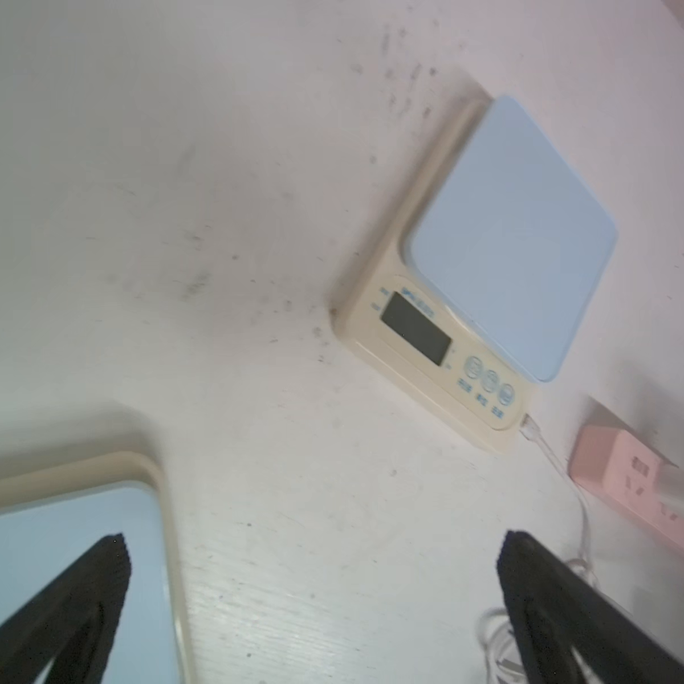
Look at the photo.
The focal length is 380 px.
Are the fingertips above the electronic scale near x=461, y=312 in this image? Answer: no
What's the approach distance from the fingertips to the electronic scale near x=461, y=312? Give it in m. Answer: 0.138m
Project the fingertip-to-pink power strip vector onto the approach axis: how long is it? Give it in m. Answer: 0.133m
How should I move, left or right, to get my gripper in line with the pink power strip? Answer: right
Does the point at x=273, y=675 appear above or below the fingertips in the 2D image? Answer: below
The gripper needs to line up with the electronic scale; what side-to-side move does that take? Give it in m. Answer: right by 0.082m
